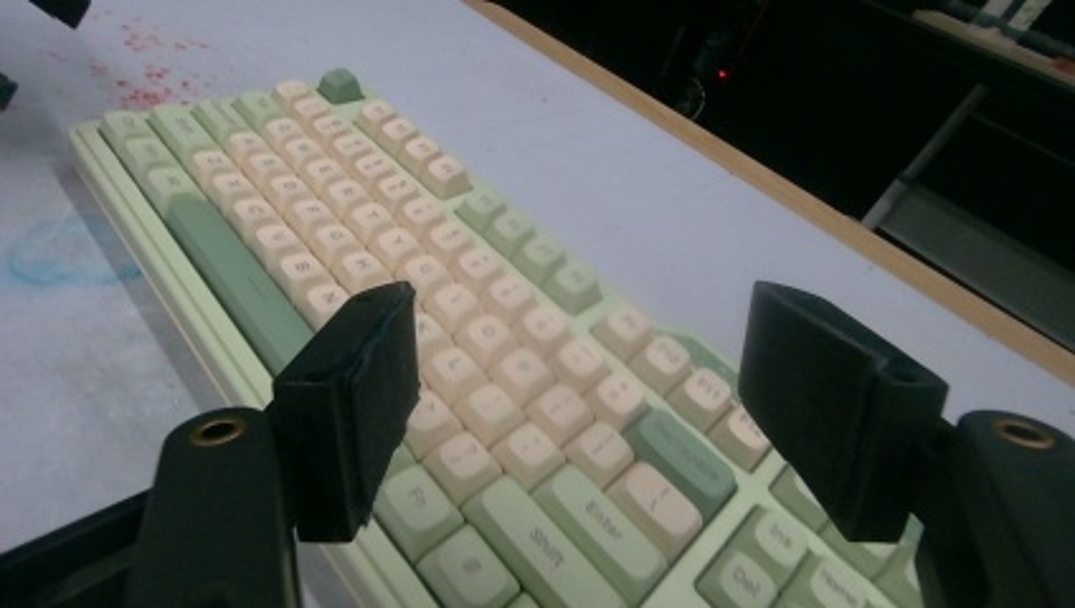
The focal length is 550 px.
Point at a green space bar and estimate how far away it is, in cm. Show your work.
Location: (267, 320)
Edge pixels: (215, 295), (259, 264)
Apparent size = √((259 - 215)² + (295 - 264)²) = 54 px
Real size ≈ 1.8 cm
Depth = focal length × real size / apparent size = 550 × 1.8 / 54 = 18.3 cm
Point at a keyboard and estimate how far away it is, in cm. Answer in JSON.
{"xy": [592, 487], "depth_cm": 16.5}
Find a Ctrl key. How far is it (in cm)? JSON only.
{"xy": [465, 573], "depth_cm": 14.0}
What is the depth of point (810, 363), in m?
0.084
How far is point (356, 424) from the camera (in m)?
0.071
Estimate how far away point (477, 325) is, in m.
0.199
